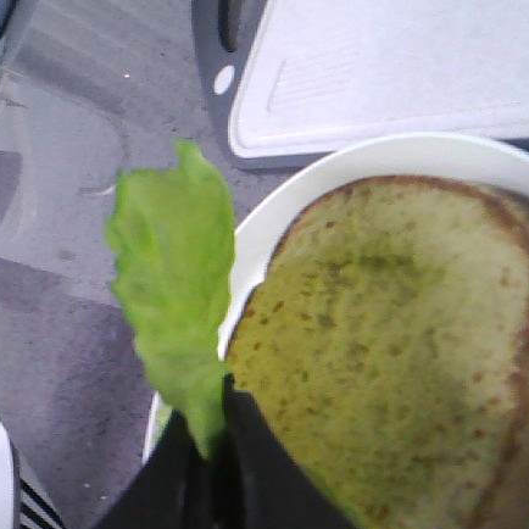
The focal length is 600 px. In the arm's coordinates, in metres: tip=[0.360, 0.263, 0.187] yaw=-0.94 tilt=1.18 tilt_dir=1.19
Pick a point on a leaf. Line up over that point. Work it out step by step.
Leaf: pixel (171, 268)
Where the gripper would land: (394, 478)
Gap right in the picture ≈ 0.018 m, ignoring height (the point only appears left of the landing spot because of the viewpoint)
Gap up in the picture ≈ 0.023 m
Picture right, in the arm's axes = (cos(yaw), sin(yaw)) = (cos(-0.94), sin(-0.94)) = (0.590, -0.808)
Picture up, in the arm's axes = (-sin(yaw), cos(yaw)) = (0.808, 0.590)
Move = gap right · picture right + gap up · picture up = 0.018 · (0.590, -0.808) + 0.023 · (0.808, 0.590) = (0.029, -0.001) m
New position = tip + move = (0.360, 0.263) + (0.029, -0.001) = (0.389, 0.262) m
Length of the move = √(0.029² + (-0.001)²) = 0.029 m
Lined up before the move (within 0.02 m)? 0.029 ≥ 0.02, so no
